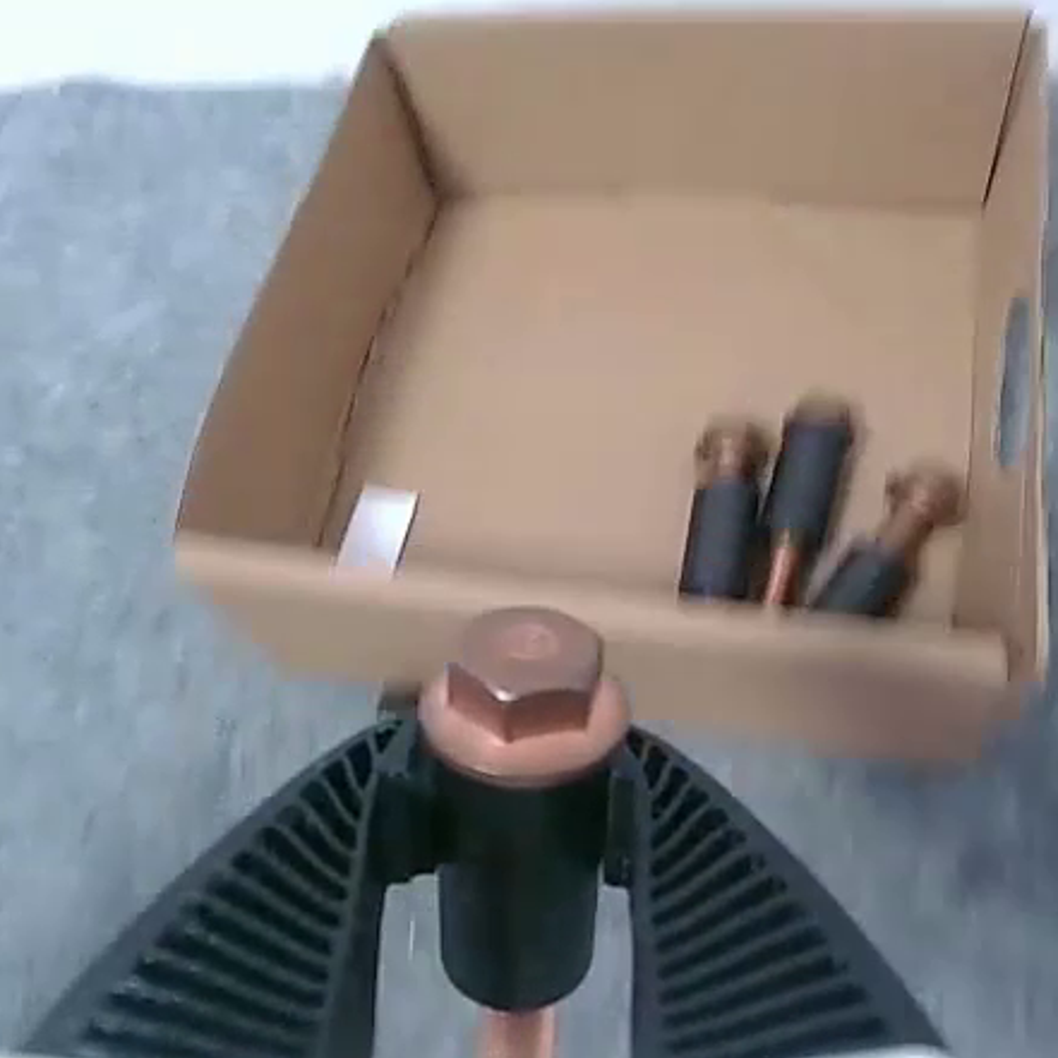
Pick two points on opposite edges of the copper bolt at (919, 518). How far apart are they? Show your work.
Actual span ~ 2.6 cm
Edge pixels: (911, 557), (932, 463)
Apparent span = sqrt((932 - 911)**2 + (557 - 463)**2) = 96 px
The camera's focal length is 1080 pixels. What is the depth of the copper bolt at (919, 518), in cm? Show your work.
Distance from the camera = focal length * actual span / apparent span = 1080 * 2.6 / 96 = 29.2 cm
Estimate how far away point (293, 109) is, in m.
0.420
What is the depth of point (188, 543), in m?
0.250
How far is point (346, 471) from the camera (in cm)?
33.1
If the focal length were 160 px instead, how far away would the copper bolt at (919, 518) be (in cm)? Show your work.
Distance from the camera = focal length * actual span / apparent span = 160 * 2.6 / 96 = 4.3 cm
